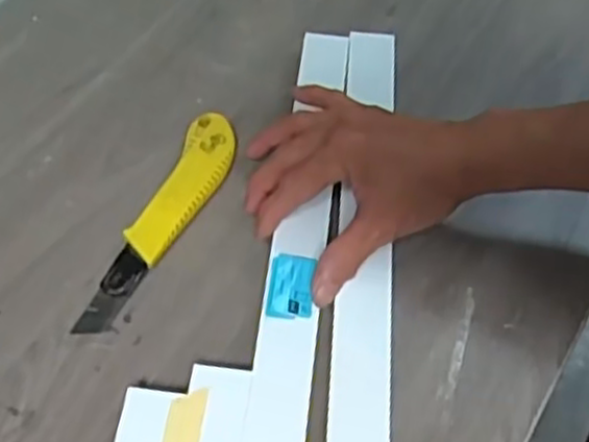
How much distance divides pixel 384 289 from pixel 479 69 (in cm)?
21.9

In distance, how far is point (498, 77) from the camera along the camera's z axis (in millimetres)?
591

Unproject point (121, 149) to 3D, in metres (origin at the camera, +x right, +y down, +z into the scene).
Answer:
(-0.123, -0.051, 0.551)

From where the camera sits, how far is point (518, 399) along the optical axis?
0.463 meters

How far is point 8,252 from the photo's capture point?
50.7 cm

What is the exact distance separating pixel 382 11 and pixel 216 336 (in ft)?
0.994

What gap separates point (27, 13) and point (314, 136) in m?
0.274

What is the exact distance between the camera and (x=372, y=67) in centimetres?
59.1

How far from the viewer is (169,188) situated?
50.7 cm

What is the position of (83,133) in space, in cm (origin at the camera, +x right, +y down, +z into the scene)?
(-15.1, -6.3, 55.3)

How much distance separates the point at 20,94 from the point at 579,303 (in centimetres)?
41.4

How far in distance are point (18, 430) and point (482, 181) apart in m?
0.299

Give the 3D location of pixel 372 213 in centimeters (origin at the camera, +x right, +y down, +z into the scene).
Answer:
(4.6, -0.5, 45.7)

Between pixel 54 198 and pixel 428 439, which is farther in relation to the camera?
pixel 54 198

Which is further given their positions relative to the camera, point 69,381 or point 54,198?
point 54,198

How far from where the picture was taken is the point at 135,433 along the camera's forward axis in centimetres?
43.1

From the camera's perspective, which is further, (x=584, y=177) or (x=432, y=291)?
(x=432, y=291)

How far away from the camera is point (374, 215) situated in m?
0.456

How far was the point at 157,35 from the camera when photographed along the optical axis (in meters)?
0.595

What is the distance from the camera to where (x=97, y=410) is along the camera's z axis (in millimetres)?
455

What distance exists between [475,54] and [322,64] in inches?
4.75
